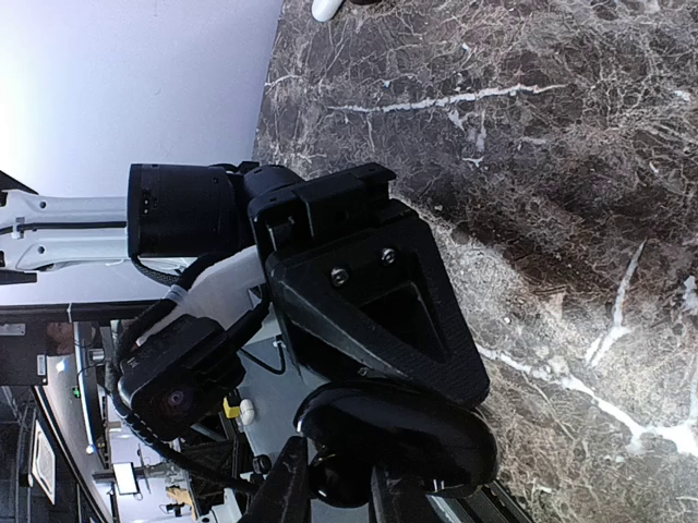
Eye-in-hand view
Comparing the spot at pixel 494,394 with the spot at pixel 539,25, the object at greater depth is the spot at pixel 494,394.
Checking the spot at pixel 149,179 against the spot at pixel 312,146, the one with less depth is the spot at pixel 149,179.
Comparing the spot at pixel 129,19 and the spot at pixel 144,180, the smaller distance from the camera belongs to the spot at pixel 144,180.
